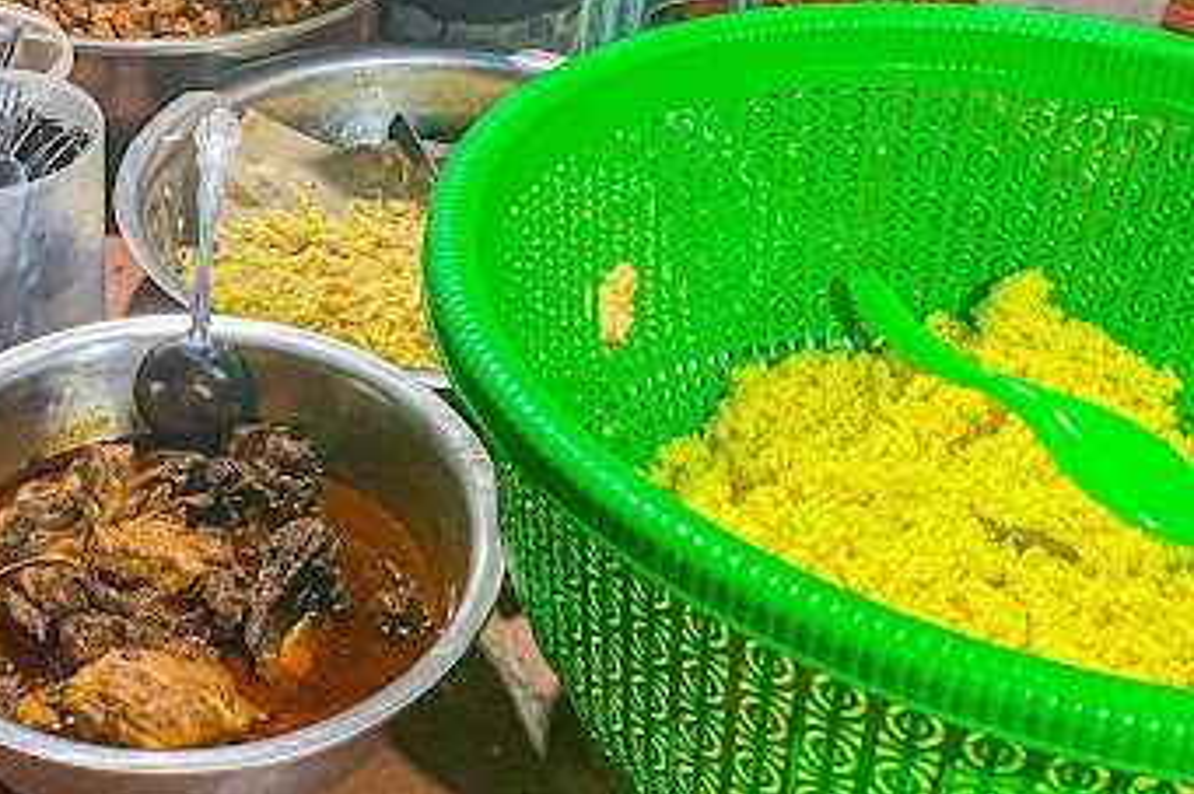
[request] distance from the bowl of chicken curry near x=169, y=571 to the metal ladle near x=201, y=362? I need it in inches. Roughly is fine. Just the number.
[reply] 5
